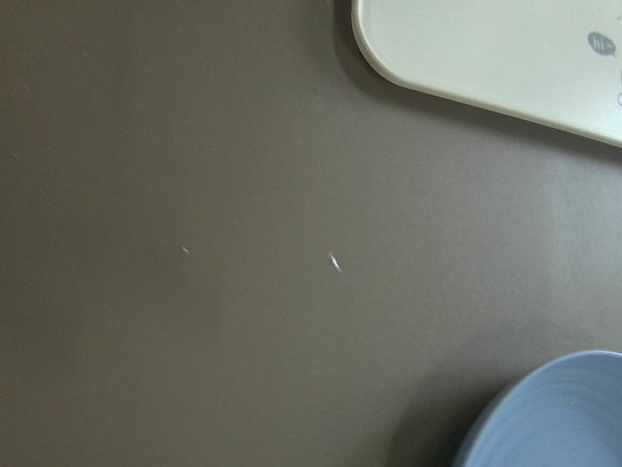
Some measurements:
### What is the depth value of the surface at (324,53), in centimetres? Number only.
25.5

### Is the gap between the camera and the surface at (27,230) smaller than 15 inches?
Yes

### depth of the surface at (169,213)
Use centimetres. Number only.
21.5

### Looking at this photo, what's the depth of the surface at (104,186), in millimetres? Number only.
207

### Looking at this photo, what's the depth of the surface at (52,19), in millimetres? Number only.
208

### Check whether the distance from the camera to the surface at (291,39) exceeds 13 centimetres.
Yes

